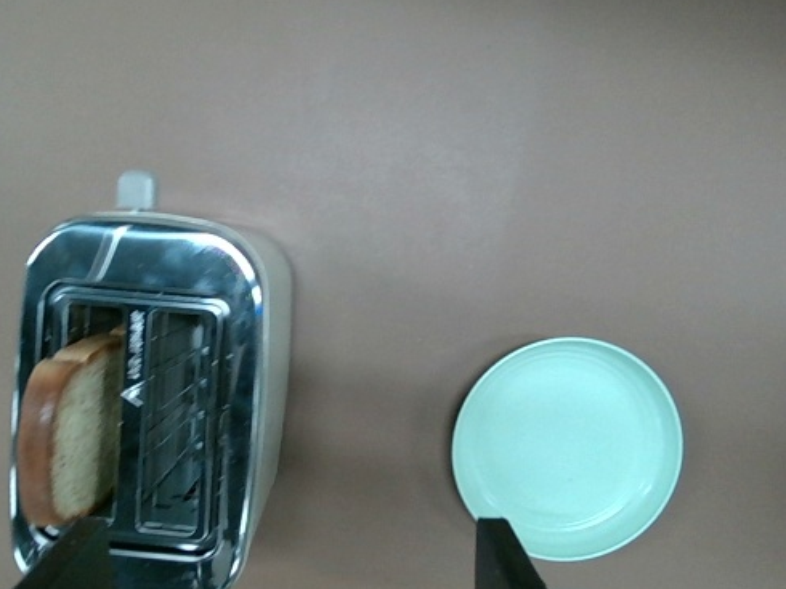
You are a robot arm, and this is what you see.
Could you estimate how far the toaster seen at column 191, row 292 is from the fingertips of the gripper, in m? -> 0.229 metres
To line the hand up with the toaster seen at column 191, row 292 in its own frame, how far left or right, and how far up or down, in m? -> left: 0.075 metres; up: 0.046 metres
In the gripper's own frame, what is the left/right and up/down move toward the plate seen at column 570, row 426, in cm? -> right: 21.9 centimetres; down: 8.7 centimetres
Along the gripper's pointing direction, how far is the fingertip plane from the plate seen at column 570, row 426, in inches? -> 14.9 inches
